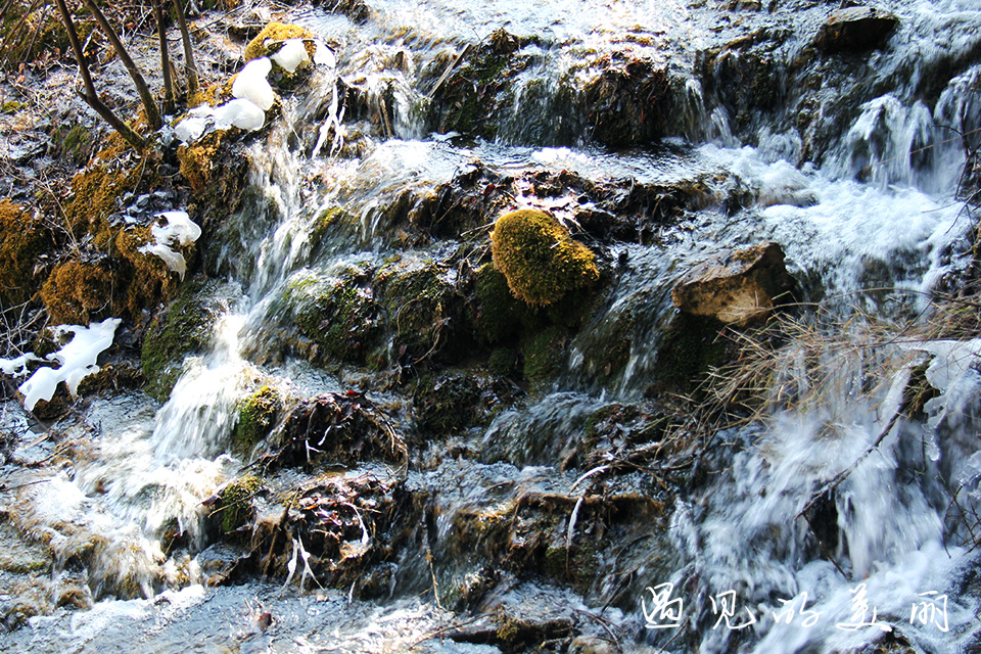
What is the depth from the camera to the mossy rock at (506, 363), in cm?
499.6
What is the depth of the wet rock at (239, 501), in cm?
451.2
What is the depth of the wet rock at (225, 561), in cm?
432.0
